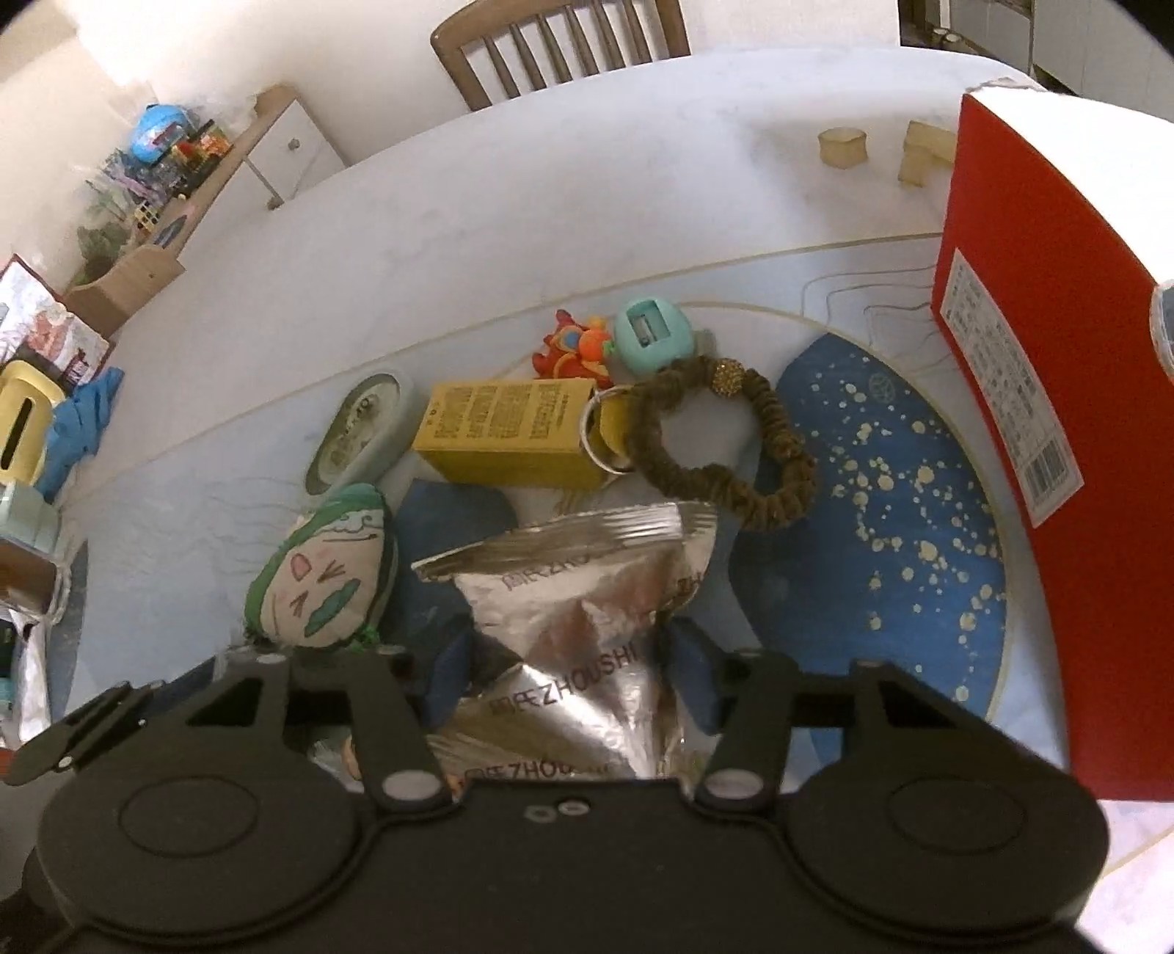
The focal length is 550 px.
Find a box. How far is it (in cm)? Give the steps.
Position in the image: (483, 432)
Endpoints: (509, 380), (509, 484)
Size in the image = 484 − 380 = 104 px
True size ≈ 4.0 cm
Distance from the camera = focal length × true size / size in the image = 550 × 4.0 / 104 = 21.2 cm
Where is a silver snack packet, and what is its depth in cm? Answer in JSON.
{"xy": [569, 697], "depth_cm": 13.0}
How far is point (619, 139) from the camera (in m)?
0.314
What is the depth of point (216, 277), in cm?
46.1
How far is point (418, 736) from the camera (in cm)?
6.7
